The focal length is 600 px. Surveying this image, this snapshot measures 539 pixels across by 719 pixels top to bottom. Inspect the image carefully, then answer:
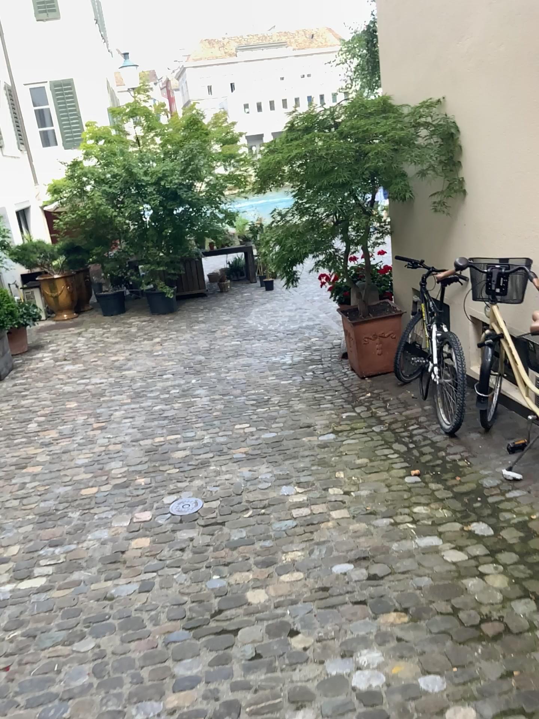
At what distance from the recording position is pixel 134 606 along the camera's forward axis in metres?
2.56

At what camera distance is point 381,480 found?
3461 mm

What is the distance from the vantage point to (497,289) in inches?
136

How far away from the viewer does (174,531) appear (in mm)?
3141

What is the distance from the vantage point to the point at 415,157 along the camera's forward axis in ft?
13.9

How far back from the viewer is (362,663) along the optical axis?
2113mm

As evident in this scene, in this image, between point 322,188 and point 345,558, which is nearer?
point 345,558

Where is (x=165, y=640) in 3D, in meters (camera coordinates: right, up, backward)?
(-0.40, -1.12, -2.33)

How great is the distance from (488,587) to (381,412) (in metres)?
2.12

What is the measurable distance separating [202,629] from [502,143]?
311cm

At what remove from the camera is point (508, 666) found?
2.03 m

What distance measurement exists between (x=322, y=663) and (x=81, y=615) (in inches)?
42.2

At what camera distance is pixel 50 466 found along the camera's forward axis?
4152 millimetres

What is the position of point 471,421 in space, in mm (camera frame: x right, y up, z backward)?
(1369, -469, -4035)

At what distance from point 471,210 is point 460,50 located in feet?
3.36

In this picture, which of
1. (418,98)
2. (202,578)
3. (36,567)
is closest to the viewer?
(202,578)

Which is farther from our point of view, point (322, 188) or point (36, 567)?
point (322, 188)

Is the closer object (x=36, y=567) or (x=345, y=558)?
(x=345, y=558)

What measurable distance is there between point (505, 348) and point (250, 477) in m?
1.69

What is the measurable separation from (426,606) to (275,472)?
4.94ft

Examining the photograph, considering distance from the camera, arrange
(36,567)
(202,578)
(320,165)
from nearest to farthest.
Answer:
(202,578)
(36,567)
(320,165)

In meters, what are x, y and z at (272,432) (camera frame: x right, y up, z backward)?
(0.03, -0.59, -4.39)

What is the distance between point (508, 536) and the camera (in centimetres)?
277
